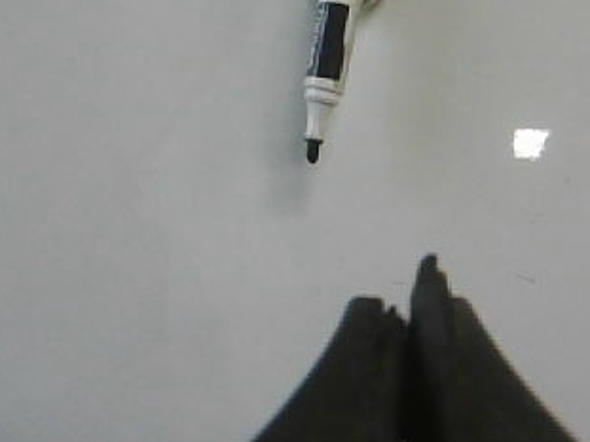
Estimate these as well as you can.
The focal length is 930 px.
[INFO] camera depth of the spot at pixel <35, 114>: 38.2 centimeters.
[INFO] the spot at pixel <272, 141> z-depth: 36.5 centimeters.
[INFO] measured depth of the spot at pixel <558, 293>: 34.5 centimeters.
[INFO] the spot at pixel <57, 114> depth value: 38.0 centimeters.
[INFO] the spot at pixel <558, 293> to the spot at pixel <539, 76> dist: 8.3 centimeters.
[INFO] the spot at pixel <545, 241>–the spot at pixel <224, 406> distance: 13.7 centimeters.
